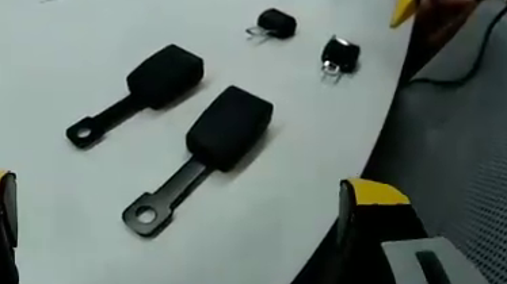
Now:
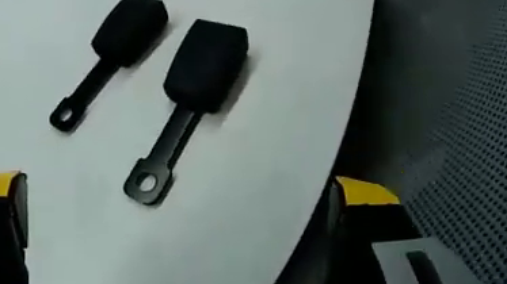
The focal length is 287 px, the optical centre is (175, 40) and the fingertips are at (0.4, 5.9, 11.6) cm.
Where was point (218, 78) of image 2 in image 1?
[236, 141]
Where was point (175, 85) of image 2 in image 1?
[196, 138]
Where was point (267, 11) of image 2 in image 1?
[295, 94]
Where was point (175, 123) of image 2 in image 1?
[186, 171]
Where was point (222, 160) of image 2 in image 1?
[222, 214]
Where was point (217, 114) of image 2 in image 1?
[228, 173]
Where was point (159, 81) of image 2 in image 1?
[182, 130]
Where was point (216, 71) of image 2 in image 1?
[236, 134]
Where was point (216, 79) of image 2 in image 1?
[234, 141]
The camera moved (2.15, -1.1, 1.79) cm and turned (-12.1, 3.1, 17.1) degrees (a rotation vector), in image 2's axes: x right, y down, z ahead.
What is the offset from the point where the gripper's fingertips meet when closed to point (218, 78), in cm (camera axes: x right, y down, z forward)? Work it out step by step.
Same point in image 1: (236, 141)
Lens distortion: too large to triangulate
Depth by eye ≈ 21.0 cm
Right of the camera = (x - centre x) * depth / focal length = (218 - 175) * 21.0 / 287 = 3.1 cm
Down from the camera = (y - centre y) * depth / focal length = (78 - 40) * 21.0 / 287 = 2.8 cm
From the fingertips = (right, down, depth) - fingertips = (3.1, 2.8, 21.0) - (0.4, 5.9, 11.6) = (2.7, -3.1, 9.4) cm
Is that point where the fingertips would close? no
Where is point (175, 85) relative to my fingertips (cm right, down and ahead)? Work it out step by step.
Same point in image 1: (196, 138)
Lens distortion: too large to triangulate
Depth by eye ≈ 21.8 cm
Right of the camera = (x - centre x) * depth / focal length = (175 - 175) * 21.8 / 287 = 0.0 cm
Down from the camera = (y - centre y) * depth / focal length = (85 - 40) * 21.8 / 287 = 3.4 cm
From the fingertips = (right, down, depth) - fingertips = (0.0, 3.4, 21.8) - (0.4, 5.9, 11.6) = (-0.4, -2.5, 10.2) cm
Is that point where the fingertips would close? no
